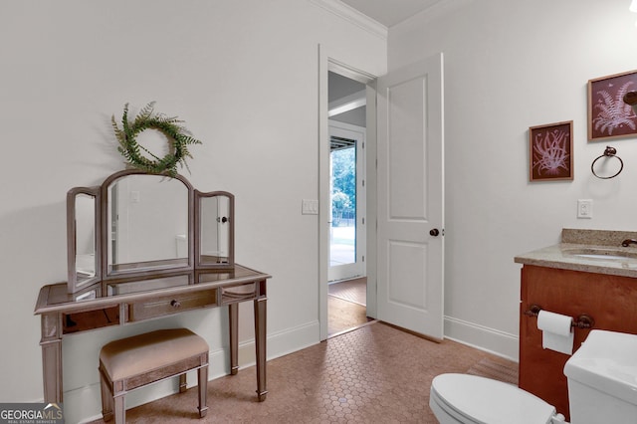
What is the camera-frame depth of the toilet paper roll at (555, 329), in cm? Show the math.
Opposite edges: (540, 309), (570, 355)
True size parallel to the image plane ≈ 23.6 cm
Size in the image = √((570 − 540)² + (355 − 309)²) = 55 px
Focal length ≈ 330 px
Depth = focal length × true size ÷ size in the image = 330 × 23.6 ÷ 55 = 141.6 cm
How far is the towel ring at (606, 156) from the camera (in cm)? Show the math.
Opposite edges: (608, 145), (608, 179)
True size parallel to the image plane ≈ 20.6 cm
Size in the image = 179 − 145 = 34 px
Depth = focal length × true size ÷ size in the image = 330 × 20.6 ÷ 34 = 199.9 cm
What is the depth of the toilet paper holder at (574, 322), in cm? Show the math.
Opposite edges: (526, 310), (593, 323)
True size parallel to the image plane ≈ 29.3 cm
Size in the image = √((593 − 526)² + (323 − 310)²) = 68 px
Depth = focal length × true size ÷ size in the image = 330 × 29.3 ÷ 68 = 142.2 cm
